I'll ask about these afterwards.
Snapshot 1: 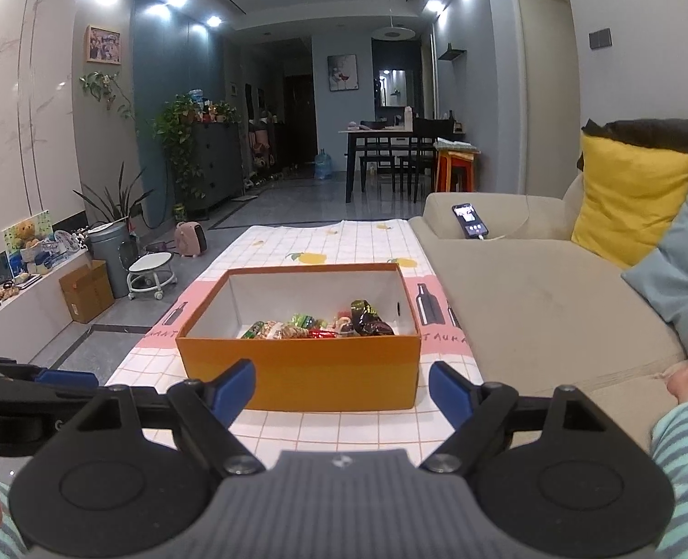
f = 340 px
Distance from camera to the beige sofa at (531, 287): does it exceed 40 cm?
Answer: Yes.
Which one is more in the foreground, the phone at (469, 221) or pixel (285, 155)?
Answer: Of the phone at (469, 221) and pixel (285, 155), the camera is closer to the phone at (469, 221).
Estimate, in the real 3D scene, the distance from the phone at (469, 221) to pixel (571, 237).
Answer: A string stretched from the phone at (469, 221) to pixel (571, 237) would measure 40.2 cm.
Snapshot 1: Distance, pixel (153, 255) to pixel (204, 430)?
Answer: The Euclidean distance from pixel (153, 255) to pixel (204, 430) measures 192.4 cm.
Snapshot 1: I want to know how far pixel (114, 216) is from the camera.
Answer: The picture puts pixel (114, 216) at a depth of 181.7 cm.
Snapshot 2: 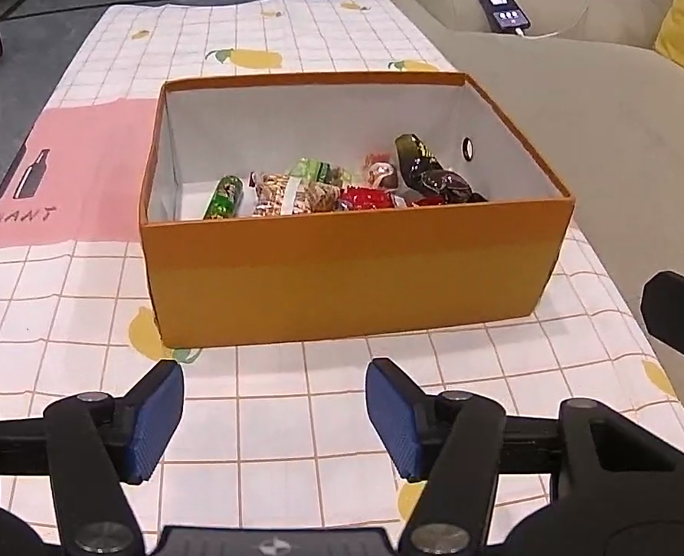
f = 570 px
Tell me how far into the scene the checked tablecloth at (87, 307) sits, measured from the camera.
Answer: Looking through the camera, the checked tablecloth at (87, 307) is about 41.3 cm away.
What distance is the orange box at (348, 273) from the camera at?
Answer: Seen from the camera, the orange box at (348, 273) lies at a depth of 37.1 cm.
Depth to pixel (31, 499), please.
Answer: Pixel (31, 499) lies at roughly 29.5 cm from the camera.
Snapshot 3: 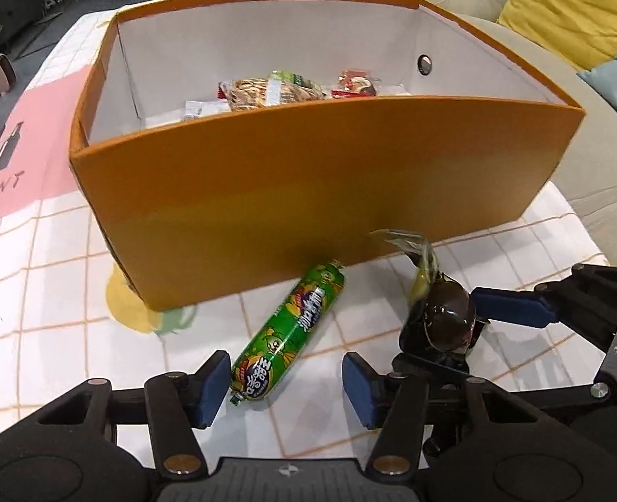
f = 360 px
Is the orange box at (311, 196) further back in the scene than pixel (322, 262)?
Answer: No.
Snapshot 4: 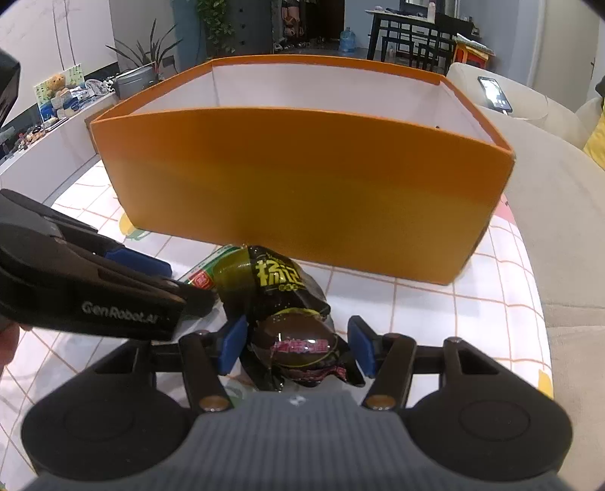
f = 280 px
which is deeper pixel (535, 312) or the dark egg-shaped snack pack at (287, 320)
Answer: Between the dark egg-shaped snack pack at (287, 320) and pixel (535, 312), the one that lies farther from the camera is pixel (535, 312).
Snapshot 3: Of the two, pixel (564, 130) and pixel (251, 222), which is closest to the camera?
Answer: Between pixel (564, 130) and pixel (251, 222), the one more in the foreground is pixel (251, 222).
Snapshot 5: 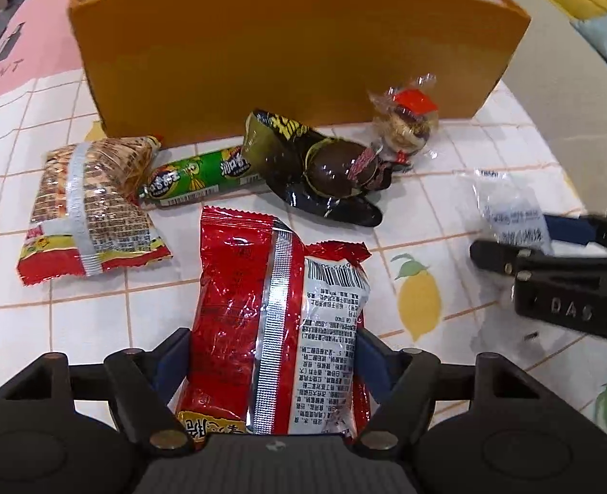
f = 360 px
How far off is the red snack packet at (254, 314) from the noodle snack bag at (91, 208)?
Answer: Straight-line distance, the noodle snack bag at (91, 208) to the red snack packet at (254, 314): 8.8 cm.
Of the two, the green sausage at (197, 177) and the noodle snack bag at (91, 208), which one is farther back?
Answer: Ranking the green sausage at (197, 177) and the noodle snack bag at (91, 208) by depth, the farther comes out as the green sausage.
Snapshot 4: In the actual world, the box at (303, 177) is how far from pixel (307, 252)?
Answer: From the box at (303, 177) to pixel (307, 252) it is 6.1 cm.
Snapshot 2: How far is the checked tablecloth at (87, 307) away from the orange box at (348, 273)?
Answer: The distance separating the checked tablecloth at (87, 307) and the orange box at (348, 273) is roughly 20.7 cm.
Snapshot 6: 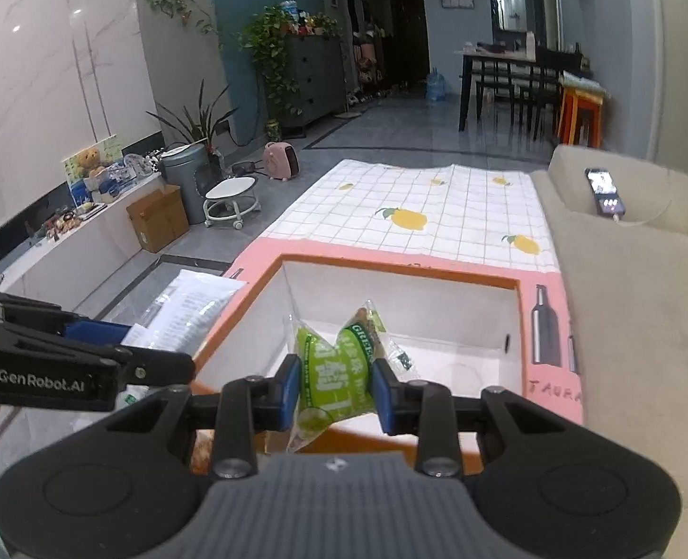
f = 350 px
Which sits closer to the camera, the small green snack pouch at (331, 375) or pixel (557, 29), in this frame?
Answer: Depth-wise, of the small green snack pouch at (331, 375) and pixel (557, 29), the nearer is the small green snack pouch at (331, 375).
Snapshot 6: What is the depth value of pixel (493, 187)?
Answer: The depth of pixel (493, 187) is 82.9 cm.
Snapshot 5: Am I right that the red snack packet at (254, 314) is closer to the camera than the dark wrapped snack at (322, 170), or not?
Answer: Yes.
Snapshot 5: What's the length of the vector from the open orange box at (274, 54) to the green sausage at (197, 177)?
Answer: The green sausage at (197, 177) lies at a distance from the open orange box at (274, 54) of about 8.0 cm.
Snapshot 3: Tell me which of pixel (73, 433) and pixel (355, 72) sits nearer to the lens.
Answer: Of pixel (73, 433) and pixel (355, 72), the one in front from the camera's view is pixel (73, 433).
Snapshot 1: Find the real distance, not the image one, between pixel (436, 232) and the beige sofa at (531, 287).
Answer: Between pixel (436, 232) and the beige sofa at (531, 287), the distance is 47.6 cm.
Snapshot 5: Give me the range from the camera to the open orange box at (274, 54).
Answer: The open orange box at (274, 54) appears at a camera distance of 17.4 cm.
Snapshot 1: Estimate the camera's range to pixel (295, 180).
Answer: Pixel (295, 180) is at a depth of 499.4 cm.
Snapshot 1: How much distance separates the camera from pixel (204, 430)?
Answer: The distance from the camera to pixel (204, 430) is 6.6 cm.
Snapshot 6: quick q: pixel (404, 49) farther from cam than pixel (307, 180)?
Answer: Yes.
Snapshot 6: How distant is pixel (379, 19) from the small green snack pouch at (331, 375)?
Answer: The 3D distance between the small green snack pouch at (331, 375) and pixel (379, 19) comes to 618.8 cm.
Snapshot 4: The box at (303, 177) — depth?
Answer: The box at (303, 177) sits 15.4 cm from the camera.
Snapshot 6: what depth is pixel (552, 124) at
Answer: Measured from the camera, pixel (552, 124) is 274.9 cm away.
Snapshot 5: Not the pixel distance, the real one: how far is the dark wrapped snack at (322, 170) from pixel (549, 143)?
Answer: The 3D distance between the dark wrapped snack at (322, 170) and pixel (549, 143) comes to 30.1 cm.
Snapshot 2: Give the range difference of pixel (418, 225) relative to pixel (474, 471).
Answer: The extra depth of pixel (418, 225) over pixel (474, 471) is 27.6 cm.
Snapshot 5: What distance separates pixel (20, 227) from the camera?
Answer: As far as I can tell, pixel (20, 227) is 17.3 cm from the camera.
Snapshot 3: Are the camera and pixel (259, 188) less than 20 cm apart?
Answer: Yes.
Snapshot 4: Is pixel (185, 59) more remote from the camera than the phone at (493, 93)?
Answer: Yes.
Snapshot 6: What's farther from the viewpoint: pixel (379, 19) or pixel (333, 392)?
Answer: Of pixel (379, 19) and pixel (333, 392), the more distant from the viewpoint is pixel (379, 19).
